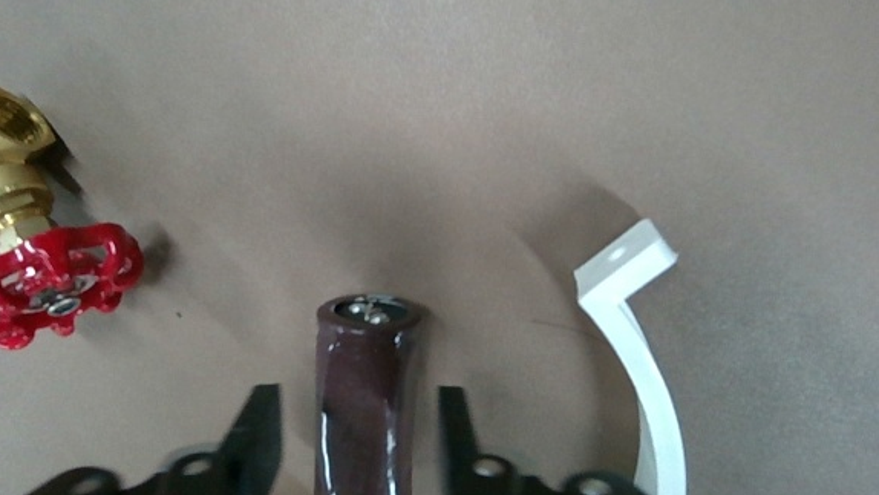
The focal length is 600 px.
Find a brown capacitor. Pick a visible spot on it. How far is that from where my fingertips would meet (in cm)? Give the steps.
Where the fingertips would meet: at (356, 439), depth: about 16.4 cm
Brown capacitor: at (365, 431), depth: about 16.1 cm
Ahead = object depth - fingertip depth = 16.1 - 16.4 = -0.3 cm
Right of the fingertips: about 0.3 cm
Down from the fingertips: about -0.3 cm
Straight-line distance = sqrt(ahead^2 + right^2 + down^2) = sqrt((-0.3)^2 + 0.3^2 + (-0.3)^2) = 0.5 cm
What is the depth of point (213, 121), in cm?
18.3
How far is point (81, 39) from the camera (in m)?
0.19
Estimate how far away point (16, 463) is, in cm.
22.1
